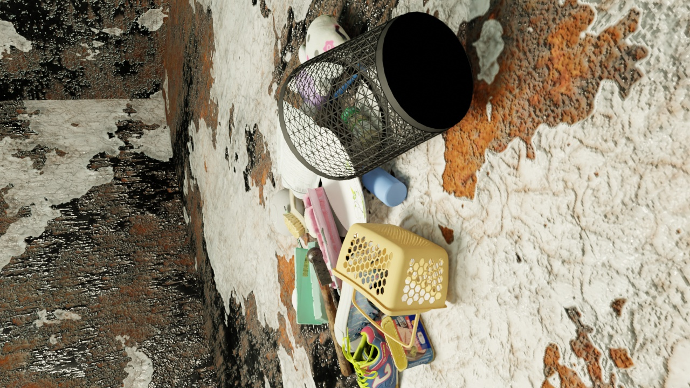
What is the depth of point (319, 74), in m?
0.982
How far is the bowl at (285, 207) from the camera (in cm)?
136.3
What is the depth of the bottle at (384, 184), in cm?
91.9
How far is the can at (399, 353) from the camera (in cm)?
87.7
